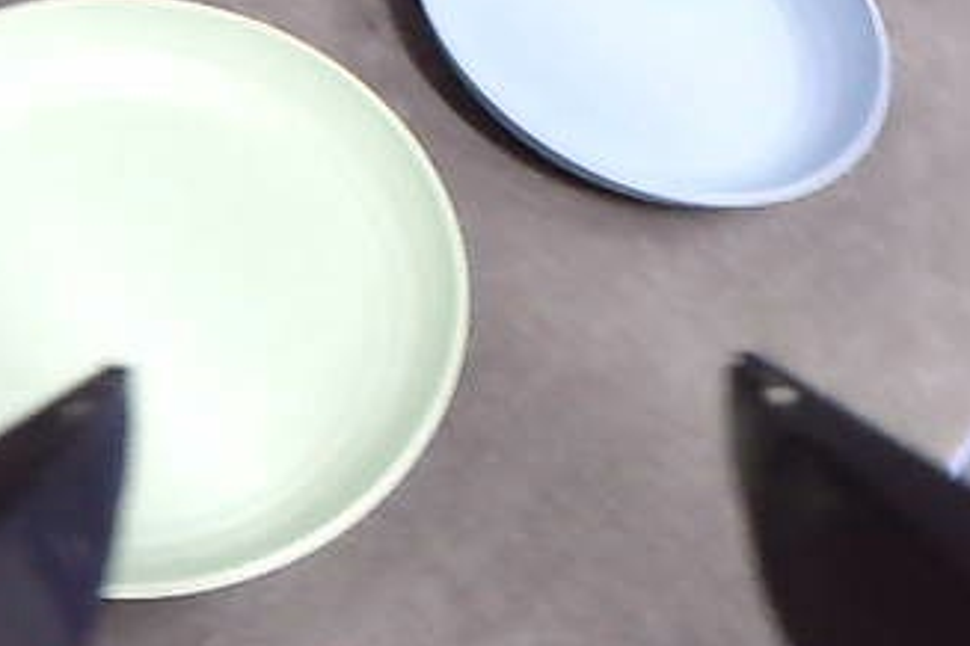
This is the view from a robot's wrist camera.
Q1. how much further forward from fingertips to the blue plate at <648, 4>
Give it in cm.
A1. about 41.9 centimeters

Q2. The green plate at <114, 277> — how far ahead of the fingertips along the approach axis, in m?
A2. about 0.259 meters

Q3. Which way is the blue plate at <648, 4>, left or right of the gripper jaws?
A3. right

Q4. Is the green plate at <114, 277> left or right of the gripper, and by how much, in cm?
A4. 9.8 centimeters left

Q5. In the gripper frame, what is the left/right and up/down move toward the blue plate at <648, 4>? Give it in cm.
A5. 8.8 centimeters right; 7.2 centimeters down

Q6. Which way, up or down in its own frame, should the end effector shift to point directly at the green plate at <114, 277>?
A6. down

